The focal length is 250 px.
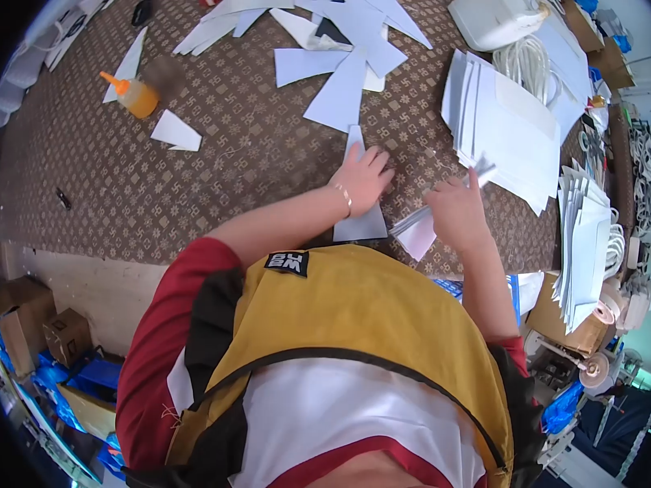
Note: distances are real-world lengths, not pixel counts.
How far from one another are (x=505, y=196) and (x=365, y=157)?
1.426 ft

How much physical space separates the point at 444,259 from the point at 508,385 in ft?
1.268

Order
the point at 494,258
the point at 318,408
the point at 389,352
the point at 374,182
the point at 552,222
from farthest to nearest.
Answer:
the point at 552,222 → the point at 374,182 → the point at 494,258 → the point at 389,352 → the point at 318,408

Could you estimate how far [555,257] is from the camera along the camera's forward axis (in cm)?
62.0

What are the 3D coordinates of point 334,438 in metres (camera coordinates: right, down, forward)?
(0.003, 0.133, 0.133)

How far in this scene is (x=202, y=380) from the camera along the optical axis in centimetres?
13.8

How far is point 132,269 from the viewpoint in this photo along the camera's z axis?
1.053 meters

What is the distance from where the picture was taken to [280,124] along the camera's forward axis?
445mm

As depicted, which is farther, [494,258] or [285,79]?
[285,79]

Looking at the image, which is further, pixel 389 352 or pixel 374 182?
pixel 374 182

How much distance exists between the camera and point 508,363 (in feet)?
0.638

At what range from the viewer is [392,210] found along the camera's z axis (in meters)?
0.503

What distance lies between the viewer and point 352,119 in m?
0.459

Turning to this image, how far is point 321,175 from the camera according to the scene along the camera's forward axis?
474mm

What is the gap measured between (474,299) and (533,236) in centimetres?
53.3

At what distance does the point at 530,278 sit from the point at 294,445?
1977 mm

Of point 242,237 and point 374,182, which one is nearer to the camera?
point 242,237

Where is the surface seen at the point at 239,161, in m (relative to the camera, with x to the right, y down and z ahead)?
(-0.169, -0.158, 0.449)

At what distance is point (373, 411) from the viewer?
0.152 m

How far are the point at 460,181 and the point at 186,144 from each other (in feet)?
1.700

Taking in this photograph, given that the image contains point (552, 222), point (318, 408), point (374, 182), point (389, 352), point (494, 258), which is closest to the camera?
point (318, 408)

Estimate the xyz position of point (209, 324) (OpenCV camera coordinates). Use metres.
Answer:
(-0.088, 0.060, 0.166)

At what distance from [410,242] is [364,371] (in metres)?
0.261
